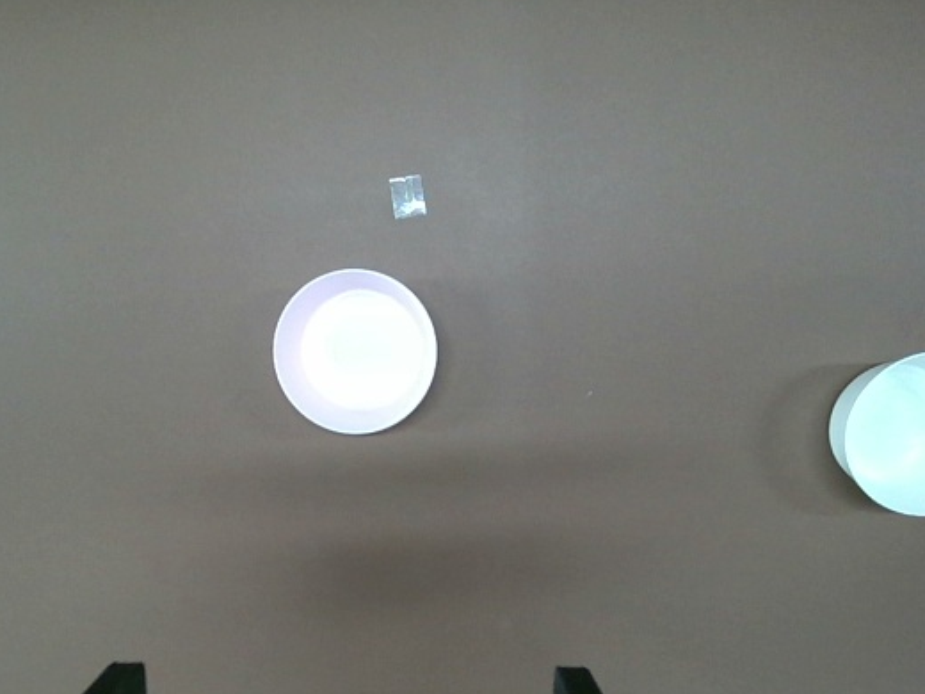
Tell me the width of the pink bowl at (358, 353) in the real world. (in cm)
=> 12.4 cm
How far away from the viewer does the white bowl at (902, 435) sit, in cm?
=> 52.6 cm
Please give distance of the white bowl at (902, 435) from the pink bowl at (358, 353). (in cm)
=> 42.4 cm
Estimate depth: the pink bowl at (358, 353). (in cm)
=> 53.9 cm
